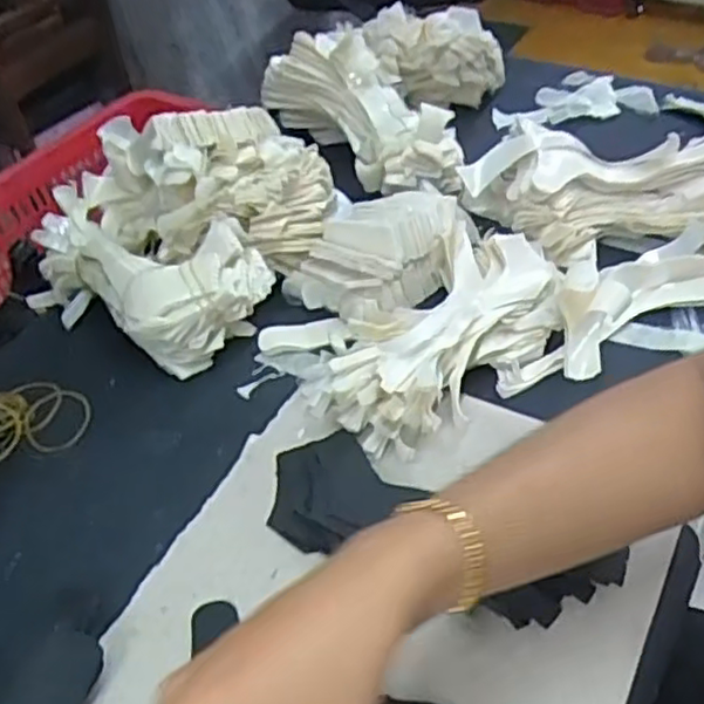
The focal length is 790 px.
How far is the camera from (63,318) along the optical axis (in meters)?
0.64

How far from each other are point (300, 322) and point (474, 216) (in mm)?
185

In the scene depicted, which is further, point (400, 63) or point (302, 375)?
point (400, 63)

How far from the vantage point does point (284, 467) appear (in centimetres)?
51.0

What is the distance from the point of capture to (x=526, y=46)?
7.783ft

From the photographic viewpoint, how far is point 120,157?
65.7cm

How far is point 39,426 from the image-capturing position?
0.56 metres

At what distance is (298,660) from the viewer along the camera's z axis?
0.832 feet

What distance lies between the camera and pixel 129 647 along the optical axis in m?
0.43

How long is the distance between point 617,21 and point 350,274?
7.776 feet

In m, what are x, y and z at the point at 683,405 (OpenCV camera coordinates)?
(0.154, 0.025, 0.358)

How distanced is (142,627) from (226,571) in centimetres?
5.4

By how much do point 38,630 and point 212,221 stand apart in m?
0.29

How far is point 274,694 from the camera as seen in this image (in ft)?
0.81

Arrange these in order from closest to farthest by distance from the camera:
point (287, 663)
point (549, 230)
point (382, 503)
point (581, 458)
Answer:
1. point (287, 663)
2. point (581, 458)
3. point (382, 503)
4. point (549, 230)

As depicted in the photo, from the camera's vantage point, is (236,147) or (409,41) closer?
(236,147)

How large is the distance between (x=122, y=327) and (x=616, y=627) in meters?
0.38

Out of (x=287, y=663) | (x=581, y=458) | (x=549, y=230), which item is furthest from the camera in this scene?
(x=549, y=230)

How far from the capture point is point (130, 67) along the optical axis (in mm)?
1812

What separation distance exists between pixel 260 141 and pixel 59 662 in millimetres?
403

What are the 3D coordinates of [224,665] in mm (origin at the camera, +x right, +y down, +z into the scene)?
(-41, 102, 253)

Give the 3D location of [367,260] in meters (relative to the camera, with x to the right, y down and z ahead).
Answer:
(0.011, -0.065, 0.572)

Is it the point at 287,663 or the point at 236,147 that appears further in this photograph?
the point at 236,147
